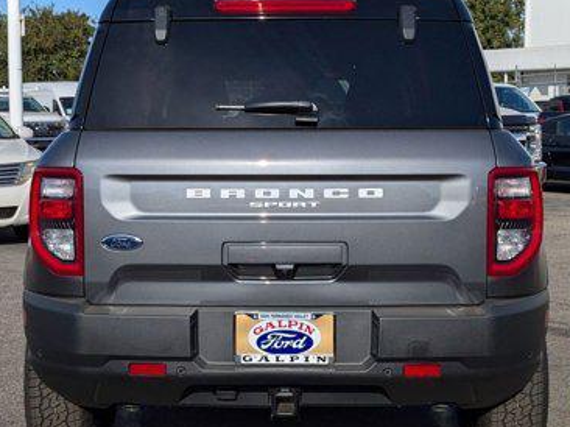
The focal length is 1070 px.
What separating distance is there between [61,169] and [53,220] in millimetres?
188

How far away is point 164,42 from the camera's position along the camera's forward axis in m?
4.06

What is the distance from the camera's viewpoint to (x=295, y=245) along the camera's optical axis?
3.74m

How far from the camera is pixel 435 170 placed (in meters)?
3.77

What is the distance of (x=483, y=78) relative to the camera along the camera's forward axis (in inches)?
160

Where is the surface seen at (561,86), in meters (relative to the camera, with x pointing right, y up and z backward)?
(12.35, 5.67, -47.79)

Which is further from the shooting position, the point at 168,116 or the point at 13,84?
the point at 13,84

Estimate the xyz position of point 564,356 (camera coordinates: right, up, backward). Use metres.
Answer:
(1.67, -0.85, -6.48)

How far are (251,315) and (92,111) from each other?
98 cm

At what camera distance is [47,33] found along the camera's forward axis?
69752 mm

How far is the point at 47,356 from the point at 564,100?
2908cm

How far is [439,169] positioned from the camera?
148 inches

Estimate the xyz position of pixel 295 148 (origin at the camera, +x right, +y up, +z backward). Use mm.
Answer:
(36, 228, -3775)

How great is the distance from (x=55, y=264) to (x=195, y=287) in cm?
53

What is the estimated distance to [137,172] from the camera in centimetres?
376

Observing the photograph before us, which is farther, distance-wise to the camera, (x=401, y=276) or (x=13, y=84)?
(x=13, y=84)

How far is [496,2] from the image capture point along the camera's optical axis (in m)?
68.4

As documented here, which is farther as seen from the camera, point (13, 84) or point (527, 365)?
point (13, 84)

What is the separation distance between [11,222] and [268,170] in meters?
7.85

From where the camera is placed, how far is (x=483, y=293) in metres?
3.80

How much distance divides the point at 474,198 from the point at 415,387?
27.4 inches
